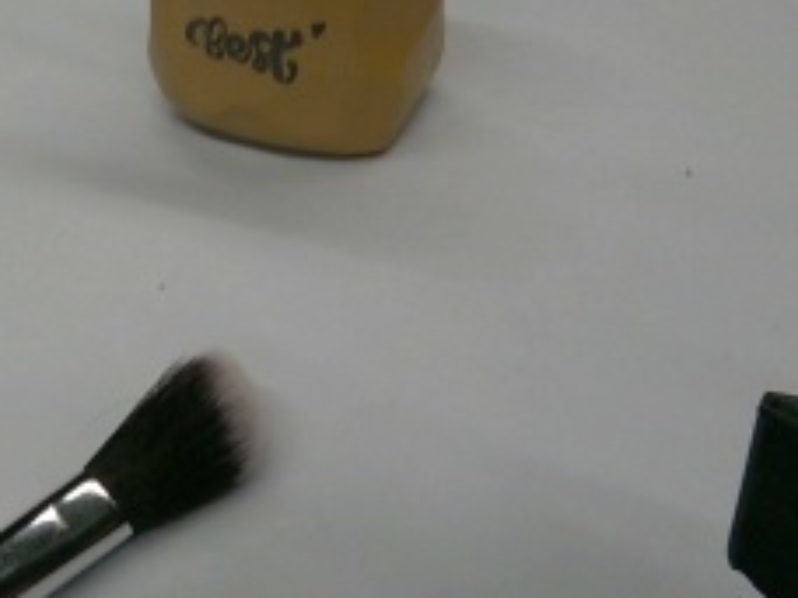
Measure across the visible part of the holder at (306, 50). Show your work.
Actual size ≈ 8.0 cm
Opposite edges: (152, 61), (439, 61)
Apparent size = 439 - 152 = 287 px
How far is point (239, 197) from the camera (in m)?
0.206
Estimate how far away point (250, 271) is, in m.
0.186
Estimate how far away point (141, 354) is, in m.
0.170
